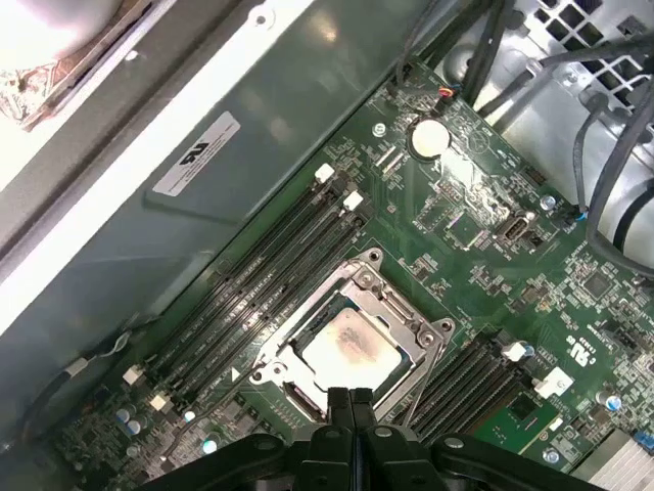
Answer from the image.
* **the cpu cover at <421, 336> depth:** 21.6 cm
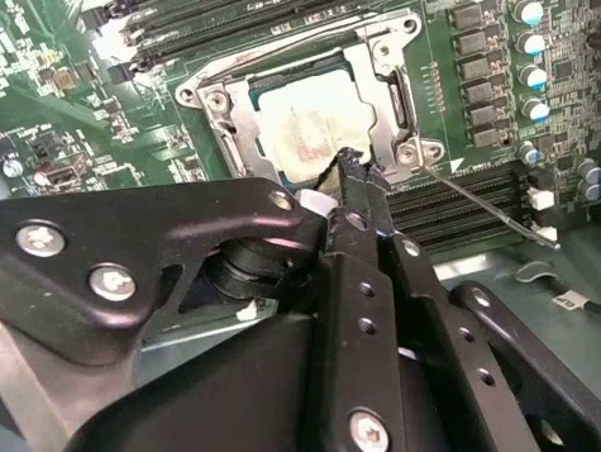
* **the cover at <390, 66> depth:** 19.9 cm
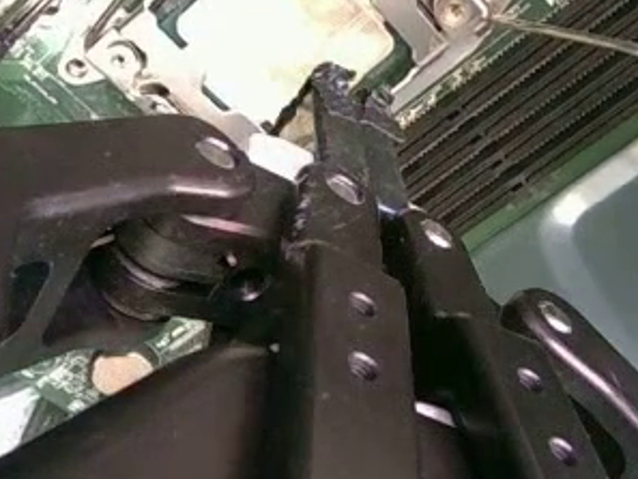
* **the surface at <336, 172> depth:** 13.0 cm
